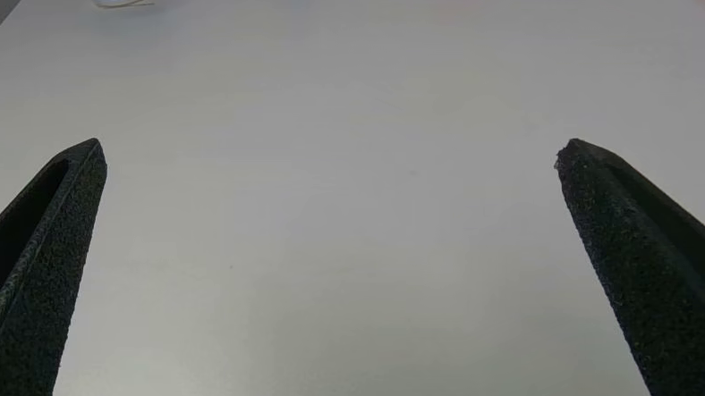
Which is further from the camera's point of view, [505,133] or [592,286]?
[505,133]

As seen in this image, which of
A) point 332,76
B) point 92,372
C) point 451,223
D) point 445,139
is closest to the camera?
point 92,372

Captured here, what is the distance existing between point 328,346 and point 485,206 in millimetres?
108

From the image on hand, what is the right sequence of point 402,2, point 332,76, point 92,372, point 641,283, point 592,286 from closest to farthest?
point 641,283, point 92,372, point 592,286, point 332,76, point 402,2

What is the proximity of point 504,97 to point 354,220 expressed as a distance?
0.134m

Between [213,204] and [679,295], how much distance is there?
0.246m

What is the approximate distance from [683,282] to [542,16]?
0.380m

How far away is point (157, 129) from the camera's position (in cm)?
35.2

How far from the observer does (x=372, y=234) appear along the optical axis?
0.285 meters

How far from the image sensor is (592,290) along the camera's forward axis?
258 millimetres

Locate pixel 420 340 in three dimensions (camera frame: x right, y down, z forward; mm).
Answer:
(27, 58, 244)

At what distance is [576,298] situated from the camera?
256mm

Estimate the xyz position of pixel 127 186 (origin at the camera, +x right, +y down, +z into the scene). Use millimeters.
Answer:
(-128, -7, 316)

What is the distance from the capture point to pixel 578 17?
426 millimetres

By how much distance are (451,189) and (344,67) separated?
134 mm

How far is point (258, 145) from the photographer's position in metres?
0.337

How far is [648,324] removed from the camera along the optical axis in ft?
0.316

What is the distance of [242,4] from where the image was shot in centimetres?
47.6

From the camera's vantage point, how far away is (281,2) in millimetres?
474

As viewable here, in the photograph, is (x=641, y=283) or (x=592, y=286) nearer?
(x=641, y=283)

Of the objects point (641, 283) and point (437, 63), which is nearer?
point (641, 283)

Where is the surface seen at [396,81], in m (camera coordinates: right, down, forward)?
(0.028, -0.076, 0.377)

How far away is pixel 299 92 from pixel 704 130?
22.9 centimetres
